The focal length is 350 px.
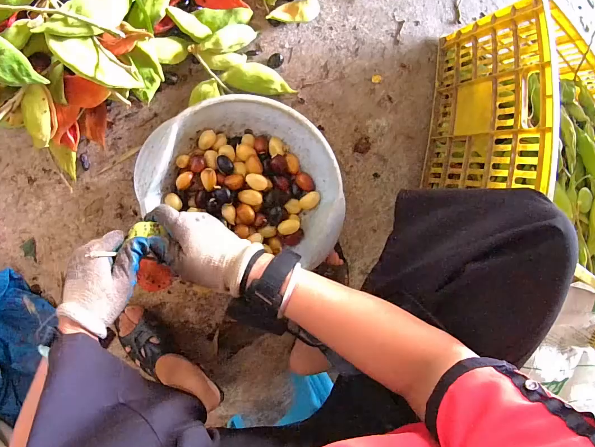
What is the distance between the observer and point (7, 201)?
40.6 cm

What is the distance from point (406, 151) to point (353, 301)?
399 millimetres

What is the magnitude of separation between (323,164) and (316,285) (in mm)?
219

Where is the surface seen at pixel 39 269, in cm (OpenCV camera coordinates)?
(-42.0, 7.3, 44.7)

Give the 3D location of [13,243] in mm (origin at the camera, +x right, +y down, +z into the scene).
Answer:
(-455, 27, 419)

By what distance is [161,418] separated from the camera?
9.13 inches

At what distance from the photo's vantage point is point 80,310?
0.908 ft

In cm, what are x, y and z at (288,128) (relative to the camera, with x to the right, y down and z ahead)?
(-0.9, -13.9, 49.5)

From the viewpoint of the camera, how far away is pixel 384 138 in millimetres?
612

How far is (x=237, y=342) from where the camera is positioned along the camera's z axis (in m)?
0.557

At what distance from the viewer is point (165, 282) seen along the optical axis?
41.3cm

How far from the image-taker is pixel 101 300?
0.287 meters

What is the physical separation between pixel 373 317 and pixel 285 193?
258 mm

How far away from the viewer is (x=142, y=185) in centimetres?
41.2

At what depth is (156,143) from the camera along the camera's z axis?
411mm
